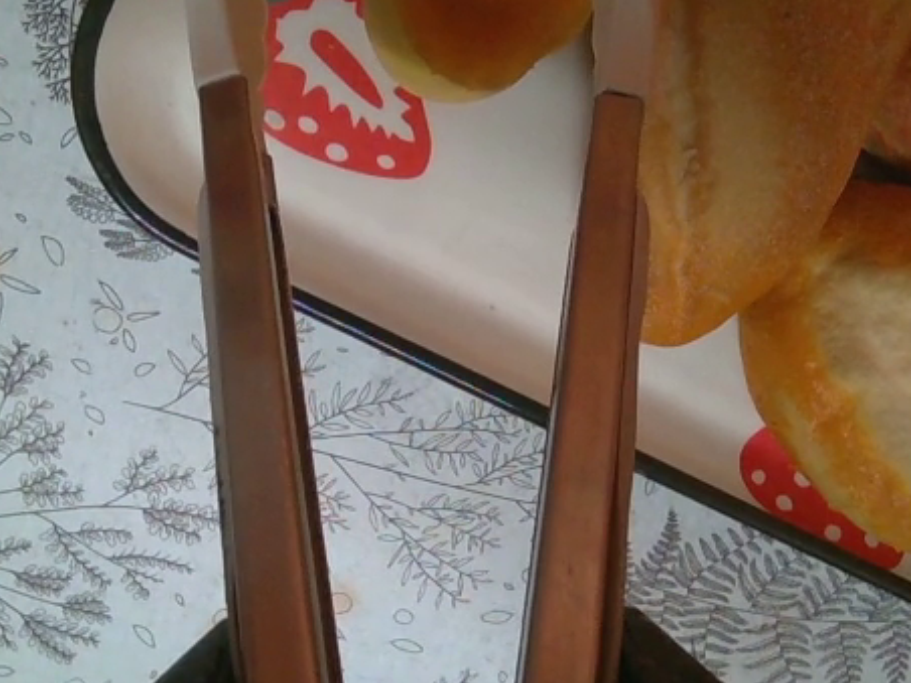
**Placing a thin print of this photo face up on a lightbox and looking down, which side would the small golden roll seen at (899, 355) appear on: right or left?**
Right.

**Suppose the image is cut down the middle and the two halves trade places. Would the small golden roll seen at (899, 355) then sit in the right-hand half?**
No.

